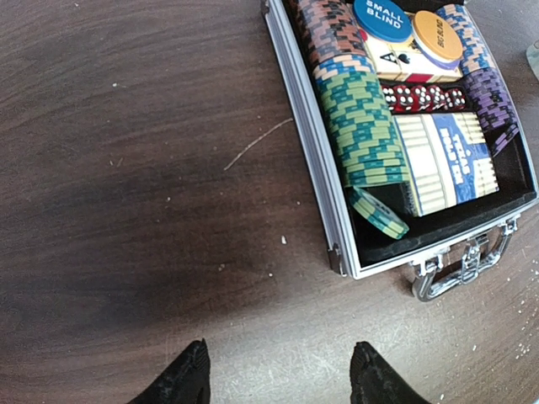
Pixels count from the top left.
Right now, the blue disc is 0.217 m from the gripper tips.
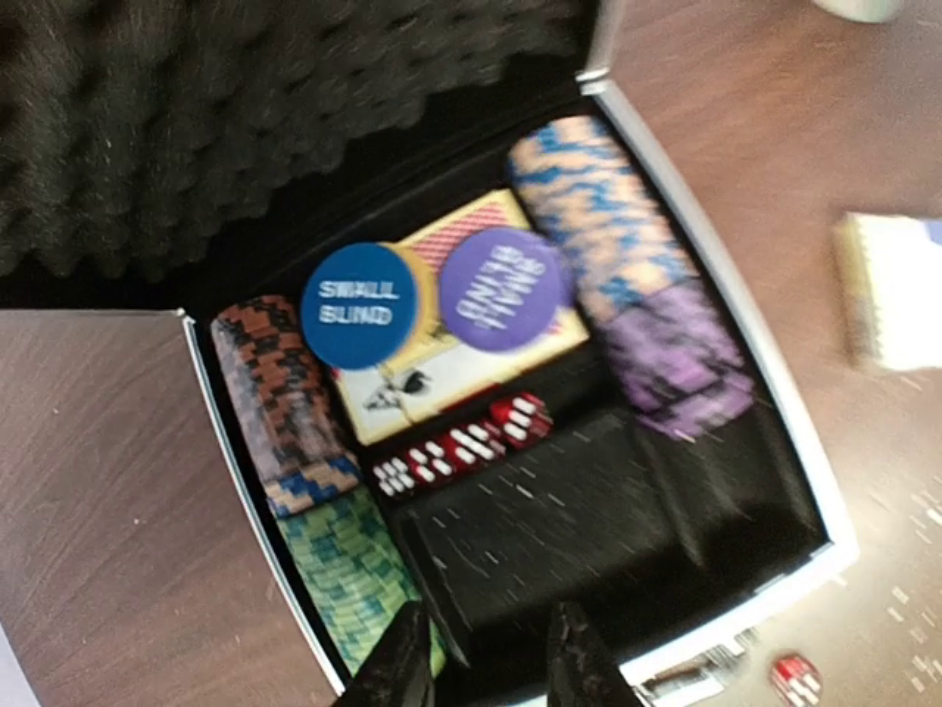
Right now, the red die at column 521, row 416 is 0.092 m from the gripper tips.
